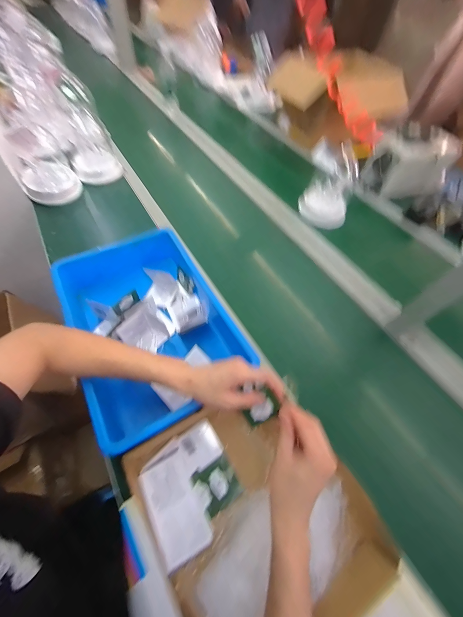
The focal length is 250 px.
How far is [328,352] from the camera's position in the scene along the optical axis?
0.649 meters

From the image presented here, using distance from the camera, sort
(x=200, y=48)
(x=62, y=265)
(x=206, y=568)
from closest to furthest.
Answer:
(x=206, y=568) → (x=62, y=265) → (x=200, y=48)

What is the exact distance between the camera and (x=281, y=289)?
787 mm

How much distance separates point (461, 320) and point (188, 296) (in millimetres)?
871

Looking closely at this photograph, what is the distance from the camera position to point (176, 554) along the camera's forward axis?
345 millimetres

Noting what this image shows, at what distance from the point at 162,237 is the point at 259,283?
0.348 m

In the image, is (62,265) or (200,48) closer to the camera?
(62,265)

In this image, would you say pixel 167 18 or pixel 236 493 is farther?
pixel 167 18

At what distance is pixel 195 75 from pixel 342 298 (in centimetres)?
170.5

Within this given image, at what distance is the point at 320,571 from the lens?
33.1cm

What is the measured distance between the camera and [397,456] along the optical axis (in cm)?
37.4

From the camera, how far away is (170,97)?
46.24 inches

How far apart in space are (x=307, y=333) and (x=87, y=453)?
3.055 ft

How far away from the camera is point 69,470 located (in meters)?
0.900

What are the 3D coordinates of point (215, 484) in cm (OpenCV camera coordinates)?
(-2.6, 28.3, 39.9)

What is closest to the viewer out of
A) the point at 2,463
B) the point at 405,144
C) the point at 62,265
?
the point at 62,265

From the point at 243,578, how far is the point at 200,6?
2.676m

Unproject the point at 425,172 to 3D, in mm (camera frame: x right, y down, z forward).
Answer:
(664, -464, 847)

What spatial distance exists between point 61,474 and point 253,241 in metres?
1.063

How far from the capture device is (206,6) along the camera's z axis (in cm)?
164.4

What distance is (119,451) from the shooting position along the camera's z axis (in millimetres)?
351

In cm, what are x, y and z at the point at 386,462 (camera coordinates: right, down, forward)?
(23.6, 23.3, 37.6)

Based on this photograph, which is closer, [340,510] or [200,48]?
[340,510]
